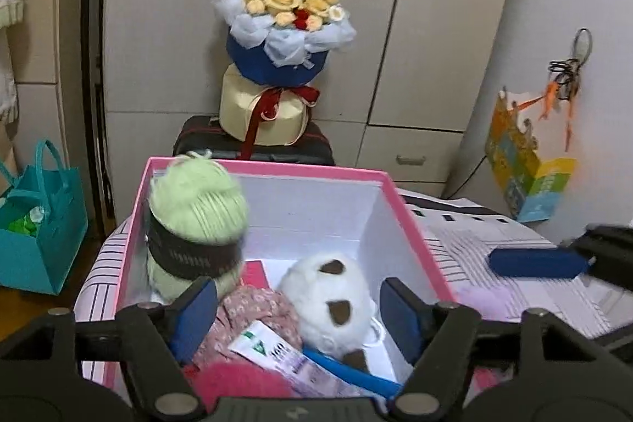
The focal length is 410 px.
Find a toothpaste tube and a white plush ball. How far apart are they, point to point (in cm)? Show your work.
Toothpaste tube: at (284, 354), depth ≈ 25.7 cm
White plush ball: at (328, 296), depth ≈ 28.7 cm
Difference in the image plane ≈ 4.5 cm
Depth difference = 28.7 − 25.7 = 3.0 cm
Total distance = √(difference in the image plane² + depth difference²) = √(4.5² + 3.0²) = 5.4 cm
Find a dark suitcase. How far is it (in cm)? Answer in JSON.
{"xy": [202, 131], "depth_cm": 89.0}
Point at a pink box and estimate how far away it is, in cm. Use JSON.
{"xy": [268, 172], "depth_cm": 33.5}
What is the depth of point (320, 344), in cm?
28.1
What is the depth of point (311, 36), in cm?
68.4
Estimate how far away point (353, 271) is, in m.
0.304
